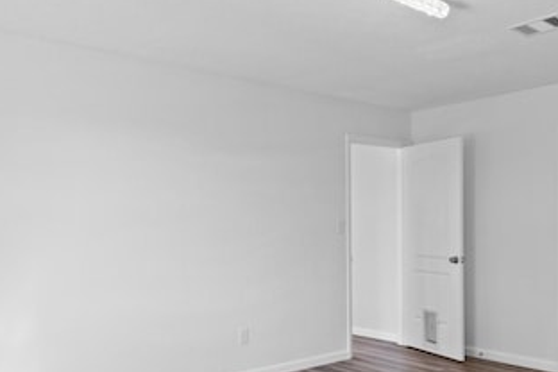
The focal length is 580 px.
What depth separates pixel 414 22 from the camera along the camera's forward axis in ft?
12.0

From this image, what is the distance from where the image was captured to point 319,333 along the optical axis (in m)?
5.32

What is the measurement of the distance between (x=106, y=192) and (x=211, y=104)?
1163mm

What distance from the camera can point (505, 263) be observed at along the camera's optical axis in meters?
5.45

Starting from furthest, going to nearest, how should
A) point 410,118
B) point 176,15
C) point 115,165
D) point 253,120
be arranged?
1. point 410,118
2. point 253,120
3. point 115,165
4. point 176,15

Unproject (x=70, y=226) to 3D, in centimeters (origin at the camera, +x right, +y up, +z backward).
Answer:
(-140, -28, -389)

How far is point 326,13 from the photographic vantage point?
11.4 feet

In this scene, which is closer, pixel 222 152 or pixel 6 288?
pixel 6 288

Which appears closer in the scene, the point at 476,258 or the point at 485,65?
the point at 485,65

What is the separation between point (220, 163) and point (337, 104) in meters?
1.49

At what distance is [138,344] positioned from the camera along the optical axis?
4139mm

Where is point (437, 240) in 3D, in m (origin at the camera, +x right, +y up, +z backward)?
(1.56, -0.55, -5.75)

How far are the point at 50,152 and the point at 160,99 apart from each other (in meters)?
0.94

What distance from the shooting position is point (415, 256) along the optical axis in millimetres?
6002

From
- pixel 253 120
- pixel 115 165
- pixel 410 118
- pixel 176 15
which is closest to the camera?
pixel 176 15

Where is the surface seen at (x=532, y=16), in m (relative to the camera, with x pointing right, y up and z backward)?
(1.48, 0.97, -3.58)

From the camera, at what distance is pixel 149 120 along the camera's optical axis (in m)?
4.37

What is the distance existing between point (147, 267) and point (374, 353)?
273 cm

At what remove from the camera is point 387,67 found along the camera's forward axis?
4608 millimetres

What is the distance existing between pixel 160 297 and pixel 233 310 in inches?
27.4

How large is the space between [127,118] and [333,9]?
5.55 feet

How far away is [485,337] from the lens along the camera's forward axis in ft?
18.1

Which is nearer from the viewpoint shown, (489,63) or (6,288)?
(6,288)
